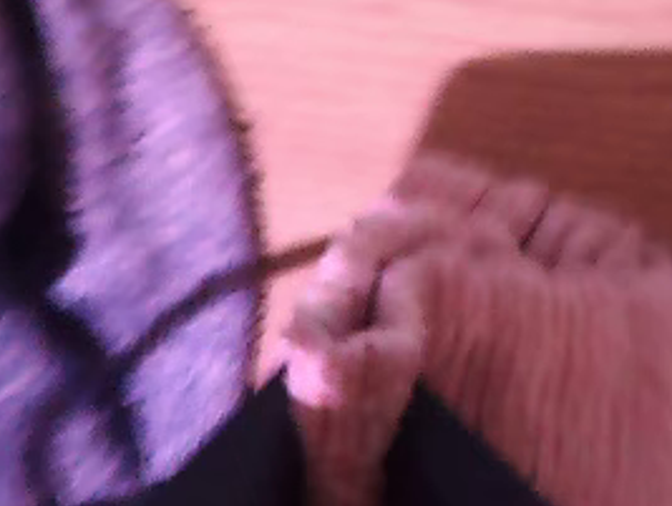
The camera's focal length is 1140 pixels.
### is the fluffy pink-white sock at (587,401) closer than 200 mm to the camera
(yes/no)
Yes

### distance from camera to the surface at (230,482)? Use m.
Approximately 0.101 m

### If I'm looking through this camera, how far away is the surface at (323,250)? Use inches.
Approximately 7.7 in

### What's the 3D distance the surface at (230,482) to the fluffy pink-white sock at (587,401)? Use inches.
Approximately 2.5 in

